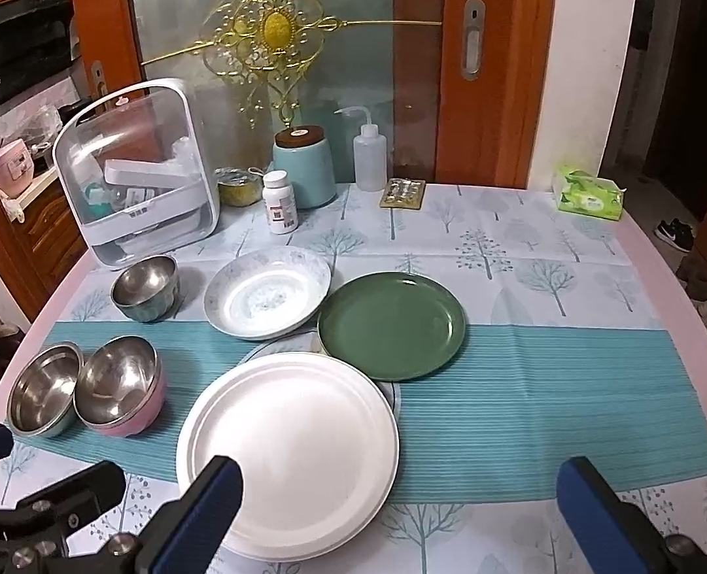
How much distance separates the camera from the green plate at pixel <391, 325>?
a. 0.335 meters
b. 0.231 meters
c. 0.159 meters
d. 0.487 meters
d.
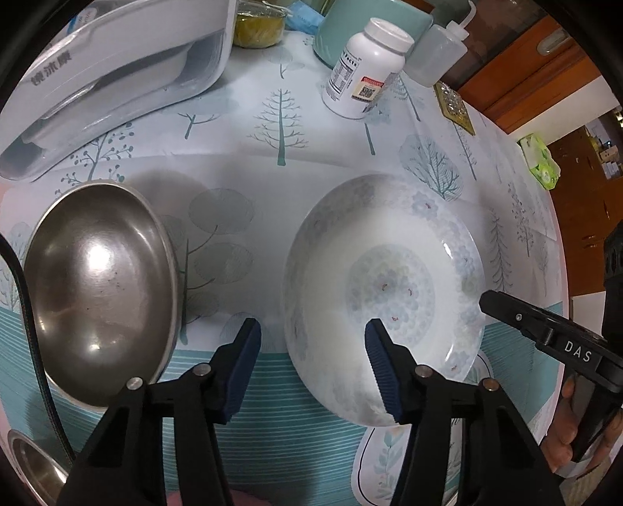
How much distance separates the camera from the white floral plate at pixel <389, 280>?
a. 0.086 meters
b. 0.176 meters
b.
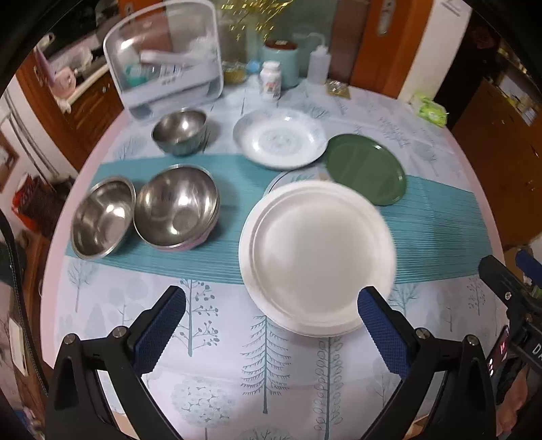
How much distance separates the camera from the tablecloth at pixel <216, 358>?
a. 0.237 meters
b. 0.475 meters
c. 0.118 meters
a.
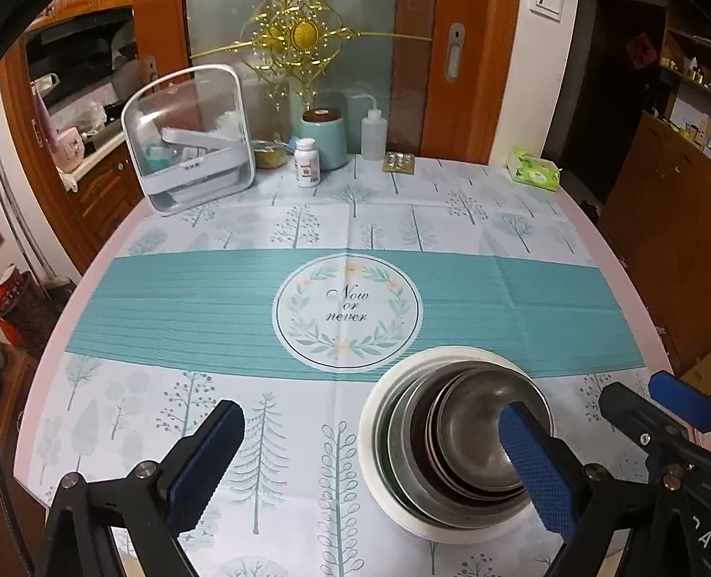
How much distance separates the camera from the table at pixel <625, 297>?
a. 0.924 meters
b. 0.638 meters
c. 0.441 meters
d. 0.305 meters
c.
